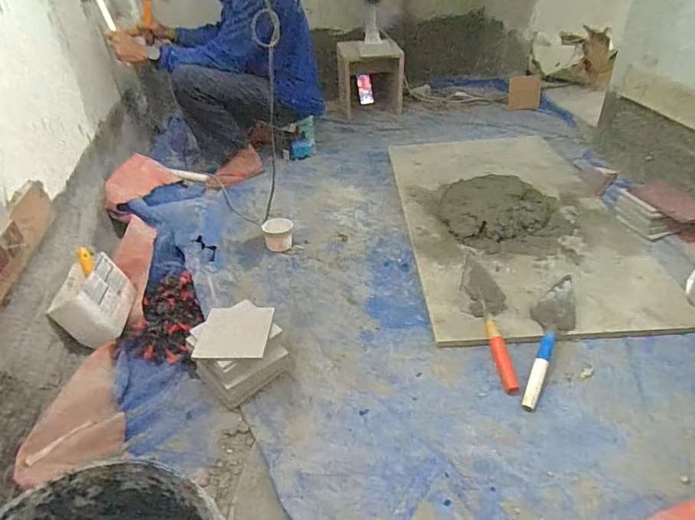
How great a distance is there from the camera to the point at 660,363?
3.351 ft

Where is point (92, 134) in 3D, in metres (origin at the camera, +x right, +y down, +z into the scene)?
(-0.806, -0.397, 1.440)

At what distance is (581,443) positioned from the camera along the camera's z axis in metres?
0.88

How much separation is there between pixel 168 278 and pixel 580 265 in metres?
1.13

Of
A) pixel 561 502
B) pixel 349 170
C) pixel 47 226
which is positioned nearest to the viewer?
pixel 561 502

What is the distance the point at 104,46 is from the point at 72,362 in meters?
1.20

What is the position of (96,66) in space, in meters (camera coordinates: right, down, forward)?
(-0.874, -0.674, 1.586)

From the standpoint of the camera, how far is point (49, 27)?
1290 mm

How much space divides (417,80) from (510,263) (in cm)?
152.8

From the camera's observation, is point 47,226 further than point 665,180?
No

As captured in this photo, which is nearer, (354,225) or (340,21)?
(354,225)

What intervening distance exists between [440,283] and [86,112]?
1.21 m

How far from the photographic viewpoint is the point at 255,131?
182.1 cm

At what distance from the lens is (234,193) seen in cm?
173.4

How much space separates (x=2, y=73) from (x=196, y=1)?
90.4cm

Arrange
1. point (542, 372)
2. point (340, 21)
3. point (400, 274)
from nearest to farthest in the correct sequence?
point (542, 372) → point (400, 274) → point (340, 21)

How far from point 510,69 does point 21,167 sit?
2.18 meters

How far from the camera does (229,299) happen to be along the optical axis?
123.1 centimetres

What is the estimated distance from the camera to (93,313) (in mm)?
1041

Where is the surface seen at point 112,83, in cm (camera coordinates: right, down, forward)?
(-88.6, -66.7, 172.4)

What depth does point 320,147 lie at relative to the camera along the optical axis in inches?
80.58

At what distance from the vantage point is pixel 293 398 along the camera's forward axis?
0.99m

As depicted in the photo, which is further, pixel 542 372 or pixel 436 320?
pixel 436 320
